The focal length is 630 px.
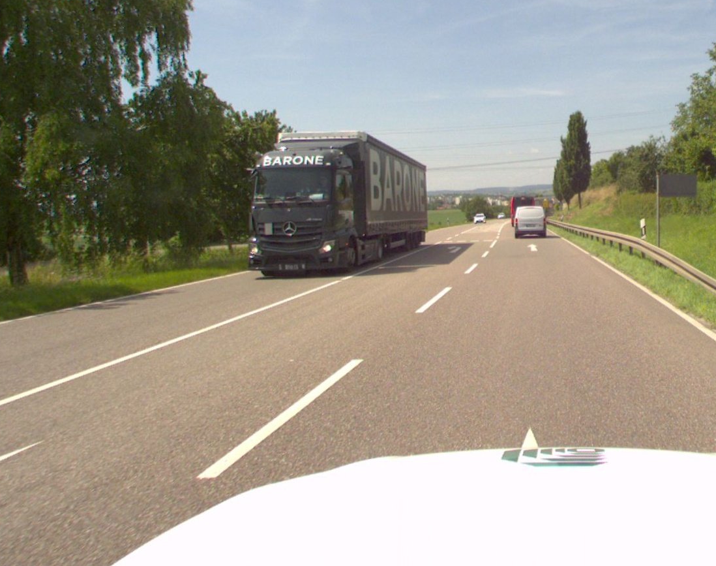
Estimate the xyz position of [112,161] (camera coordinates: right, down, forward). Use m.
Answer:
(-7.27, -3.89, 22.74)

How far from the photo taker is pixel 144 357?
325 inches

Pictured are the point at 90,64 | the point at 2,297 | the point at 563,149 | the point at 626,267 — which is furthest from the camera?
the point at 563,149

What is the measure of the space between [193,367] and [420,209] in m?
24.0

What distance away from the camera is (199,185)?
82.7 feet

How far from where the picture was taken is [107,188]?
2080 centimetres

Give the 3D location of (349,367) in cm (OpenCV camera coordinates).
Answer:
(-1, 82, 674)

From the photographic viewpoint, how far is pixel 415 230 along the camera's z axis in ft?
94.5

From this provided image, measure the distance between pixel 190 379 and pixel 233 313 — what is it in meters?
4.56

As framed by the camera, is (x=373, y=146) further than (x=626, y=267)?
Yes

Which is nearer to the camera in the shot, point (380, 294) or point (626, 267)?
point (380, 294)

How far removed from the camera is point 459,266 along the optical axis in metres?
18.4

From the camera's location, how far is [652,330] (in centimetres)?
728

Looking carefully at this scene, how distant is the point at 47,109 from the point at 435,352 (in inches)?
729

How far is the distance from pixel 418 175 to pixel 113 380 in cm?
2402

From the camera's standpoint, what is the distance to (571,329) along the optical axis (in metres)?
7.82

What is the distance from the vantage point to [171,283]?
17393 millimetres

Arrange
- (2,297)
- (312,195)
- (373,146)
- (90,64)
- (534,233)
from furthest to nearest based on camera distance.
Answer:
(534,233) → (90,64) → (373,146) → (312,195) → (2,297)

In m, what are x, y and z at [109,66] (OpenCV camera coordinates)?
(-8.12, -7.51, 24.61)

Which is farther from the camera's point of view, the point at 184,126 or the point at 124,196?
the point at 184,126

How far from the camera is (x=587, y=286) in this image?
11878mm

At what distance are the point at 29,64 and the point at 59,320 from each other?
42.5 ft

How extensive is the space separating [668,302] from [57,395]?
25.6 feet
